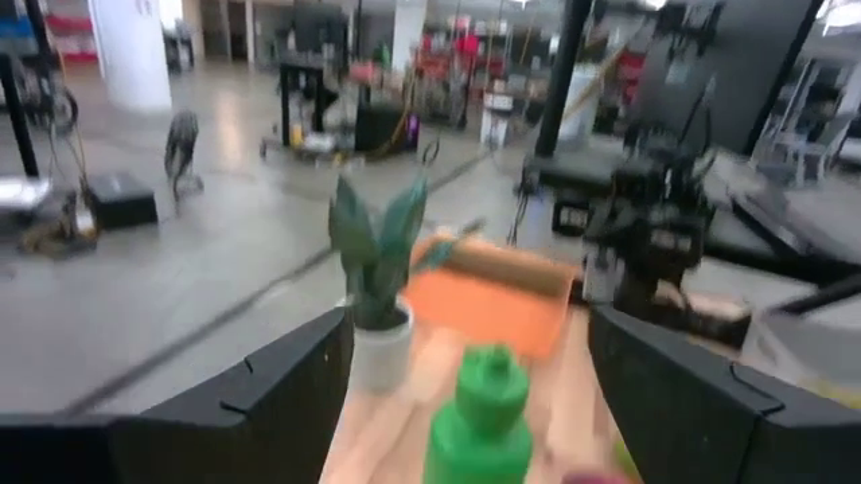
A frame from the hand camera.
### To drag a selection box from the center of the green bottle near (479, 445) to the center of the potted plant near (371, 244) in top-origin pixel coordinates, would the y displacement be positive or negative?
negative

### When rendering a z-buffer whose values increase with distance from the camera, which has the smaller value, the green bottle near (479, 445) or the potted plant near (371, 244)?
the green bottle

